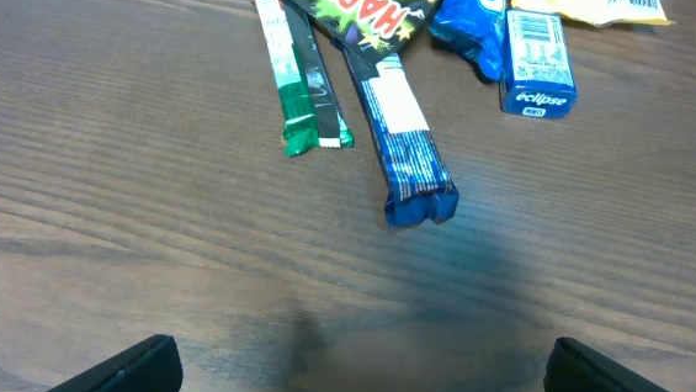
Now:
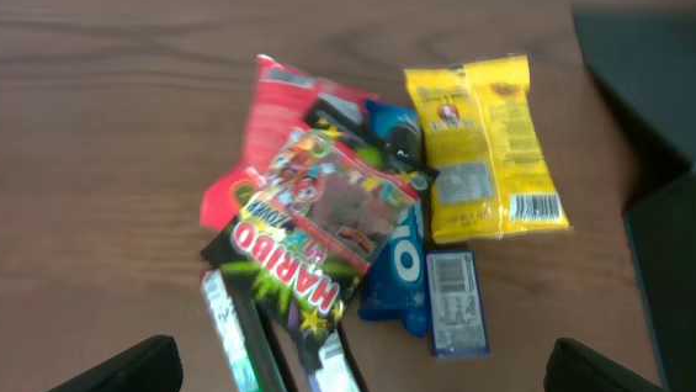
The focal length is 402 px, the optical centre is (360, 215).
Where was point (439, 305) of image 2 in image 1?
[520, 48]
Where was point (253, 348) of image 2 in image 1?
[301, 49]
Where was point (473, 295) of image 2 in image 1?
[560, 47]
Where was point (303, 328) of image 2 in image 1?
[362, 44]
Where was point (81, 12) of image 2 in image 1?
out of view
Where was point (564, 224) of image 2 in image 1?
[663, 20]
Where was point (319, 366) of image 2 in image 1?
[375, 75]
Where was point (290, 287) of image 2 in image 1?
[352, 13]
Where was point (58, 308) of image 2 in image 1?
[91, 14]
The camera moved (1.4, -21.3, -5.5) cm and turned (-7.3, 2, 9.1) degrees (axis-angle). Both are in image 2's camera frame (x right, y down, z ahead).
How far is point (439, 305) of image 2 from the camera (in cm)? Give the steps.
In image 1: (520, 48)
Lens distortion: small
Without the rotation = (520, 48) rotated by (7.3, -2, -9.1) degrees = (480, -37)
Disparity in y = -37 - 305 = -342 px
Pixels from centre = -37 - 215 = -252 px
Depth = (focal length × move down - pixels from centre × move ahead) / disparity = (402 × (-21.3) - (-252) × (-5.5)) / (-342) = (-8562.6 - 1386) / (-342) = -9948.6 / (-342) = 29.1 cm
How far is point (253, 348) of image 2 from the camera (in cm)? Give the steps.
In image 1: (301, 49)
Lens distortion: small
Without the rotation = (301, 49) rotated by (7.3, -2, -9.1) degrees = (251, -2)
Disparity in y = -2 - 348 = -350 px
Pixels from centre = -2 - 215 = -217 px
Depth = (focal length × move down - pixels from centre × move ahead) / disparity = (402 × (-21.3) - (-217) × (-5.5)) / (-350) = (-8562.6 - 1193.5) / (-350) = -9756.1 / (-350) = 27.9 cm
